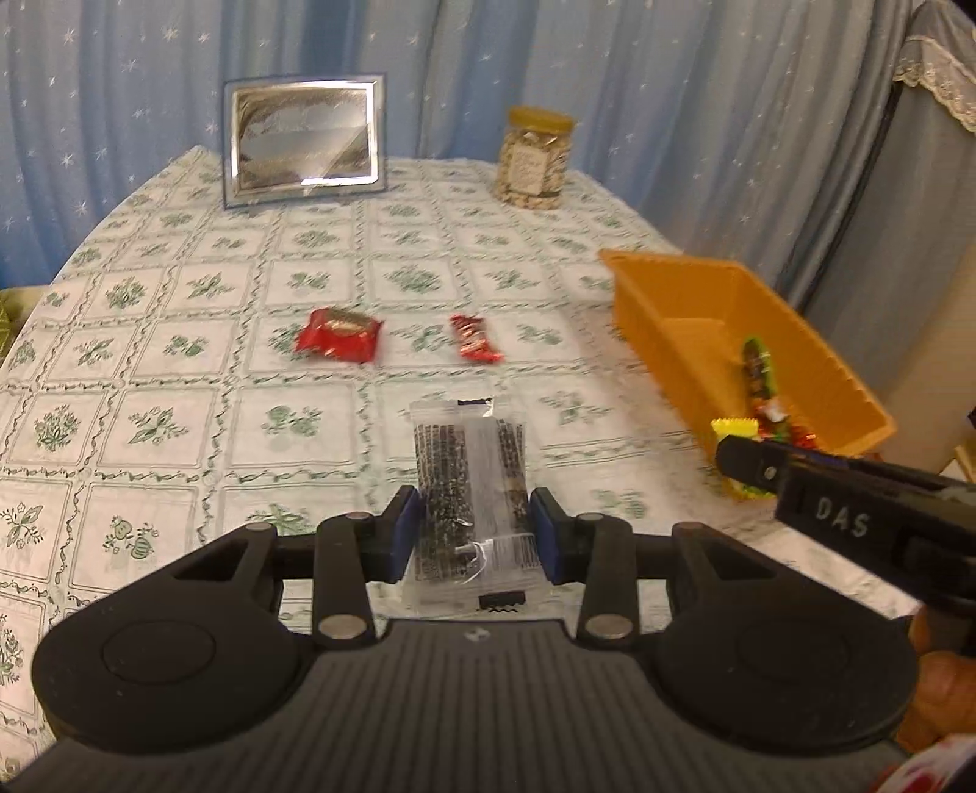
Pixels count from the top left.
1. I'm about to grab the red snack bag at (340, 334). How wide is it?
37 millimetres.
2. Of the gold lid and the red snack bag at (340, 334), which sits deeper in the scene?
The gold lid.
